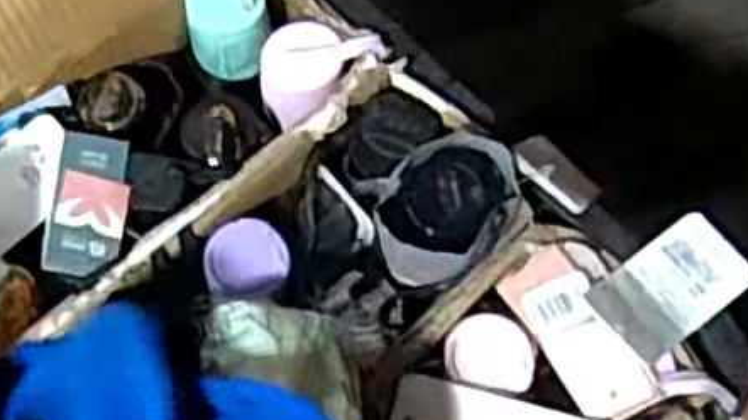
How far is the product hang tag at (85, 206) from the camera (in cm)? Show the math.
Opposite edges: (101, 135), (75, 280)
Real size ≈ 6.9 cm
Size in the image = sqrt((101 - 75)^2 + (280 - 135)^2) = 147 px
Focal length ≈ 1120 px
Depth = focal length * real size / size in the image = 1120 * 6.9 / 147 = 52.6 cm
